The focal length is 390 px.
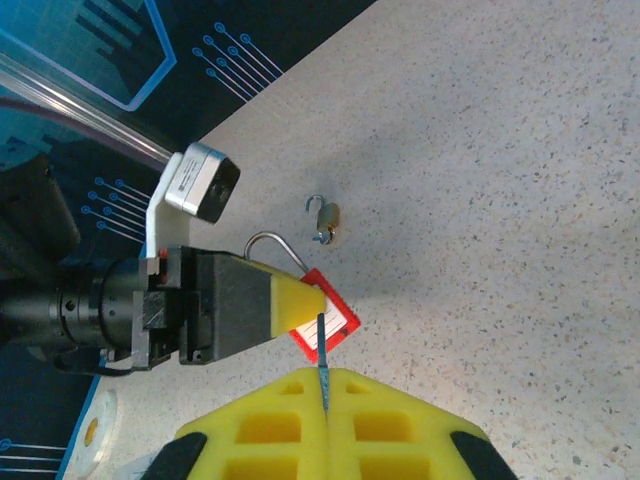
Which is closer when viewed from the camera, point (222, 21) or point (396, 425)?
point (396, 425)

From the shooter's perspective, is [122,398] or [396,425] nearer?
[396,425]

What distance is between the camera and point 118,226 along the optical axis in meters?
0.87

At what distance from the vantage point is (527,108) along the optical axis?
0.968ft

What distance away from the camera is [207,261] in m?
0.22

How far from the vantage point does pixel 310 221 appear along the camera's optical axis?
0.44 meters

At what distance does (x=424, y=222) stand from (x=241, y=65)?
52.8 centimetres

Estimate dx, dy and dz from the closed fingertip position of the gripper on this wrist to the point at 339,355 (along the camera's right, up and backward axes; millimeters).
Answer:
(14, -58, -233)

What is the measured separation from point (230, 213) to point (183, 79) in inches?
12.83

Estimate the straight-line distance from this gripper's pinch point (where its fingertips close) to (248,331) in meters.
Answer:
0.13

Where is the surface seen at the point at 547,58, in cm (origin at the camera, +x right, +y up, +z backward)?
(17.5, 14.4, -30.0)

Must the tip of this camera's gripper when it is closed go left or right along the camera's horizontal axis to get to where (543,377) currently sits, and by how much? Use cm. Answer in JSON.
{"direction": "right", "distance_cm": 12.1}

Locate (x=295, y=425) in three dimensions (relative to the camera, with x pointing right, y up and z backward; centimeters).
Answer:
(-0.5, -3.3, -7.1)

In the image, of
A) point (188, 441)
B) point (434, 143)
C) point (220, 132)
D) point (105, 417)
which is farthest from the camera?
point (220, 132)

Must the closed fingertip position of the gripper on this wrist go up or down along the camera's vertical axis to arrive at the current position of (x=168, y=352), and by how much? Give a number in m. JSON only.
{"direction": "down", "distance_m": 0.025}

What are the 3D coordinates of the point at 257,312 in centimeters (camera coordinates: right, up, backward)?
(-3.5, -3.7, -21.4)

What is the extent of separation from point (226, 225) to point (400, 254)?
0.34 meters

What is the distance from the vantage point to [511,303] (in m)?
0.24

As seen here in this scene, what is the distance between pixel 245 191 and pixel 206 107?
0.31 m

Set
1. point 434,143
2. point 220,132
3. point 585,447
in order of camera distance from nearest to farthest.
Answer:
point 585,447 < point 434,143 < point 220,132

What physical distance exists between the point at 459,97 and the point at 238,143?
1.472 ft

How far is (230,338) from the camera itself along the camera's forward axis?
0.21 meters

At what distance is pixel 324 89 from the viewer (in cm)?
55.0

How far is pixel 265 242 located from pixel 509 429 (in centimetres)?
34.4

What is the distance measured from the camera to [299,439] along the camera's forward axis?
0.222 ft

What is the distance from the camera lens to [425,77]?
0.40 m

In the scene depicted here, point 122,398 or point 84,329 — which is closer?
point 84,329
